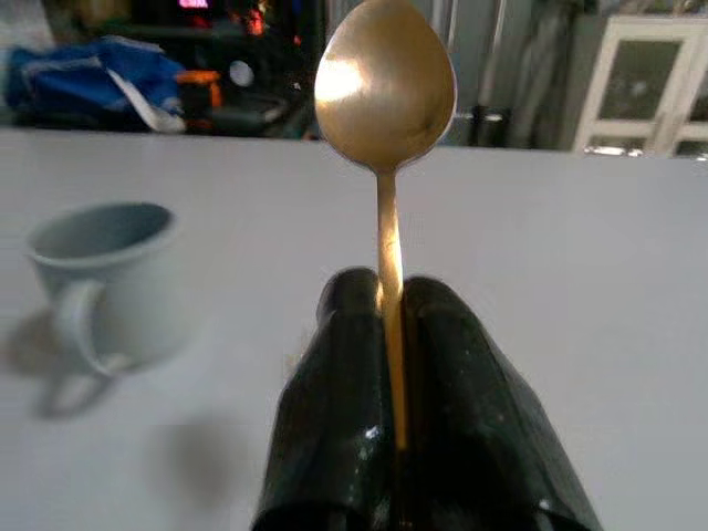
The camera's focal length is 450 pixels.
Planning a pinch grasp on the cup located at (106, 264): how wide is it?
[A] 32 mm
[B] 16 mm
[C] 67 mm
[C]
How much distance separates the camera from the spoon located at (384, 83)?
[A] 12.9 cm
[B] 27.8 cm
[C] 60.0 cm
[A]
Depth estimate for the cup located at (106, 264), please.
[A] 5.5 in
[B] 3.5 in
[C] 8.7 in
[C]
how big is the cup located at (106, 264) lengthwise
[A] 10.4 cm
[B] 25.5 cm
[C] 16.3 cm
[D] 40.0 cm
[A]
